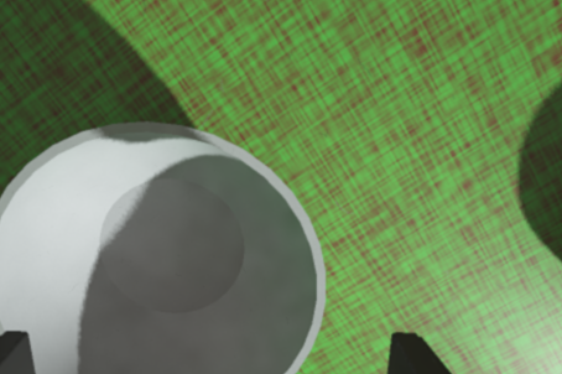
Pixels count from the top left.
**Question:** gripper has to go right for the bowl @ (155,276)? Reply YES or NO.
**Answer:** NO

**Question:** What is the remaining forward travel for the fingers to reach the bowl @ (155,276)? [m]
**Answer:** 0.072 m or so.

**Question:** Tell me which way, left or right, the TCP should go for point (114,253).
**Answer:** left

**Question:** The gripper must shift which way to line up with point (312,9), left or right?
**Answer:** Right.

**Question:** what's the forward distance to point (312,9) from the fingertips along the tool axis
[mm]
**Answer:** 76 mm forward.

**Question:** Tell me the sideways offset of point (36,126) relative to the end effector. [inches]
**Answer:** 2.9 in to the left or so.

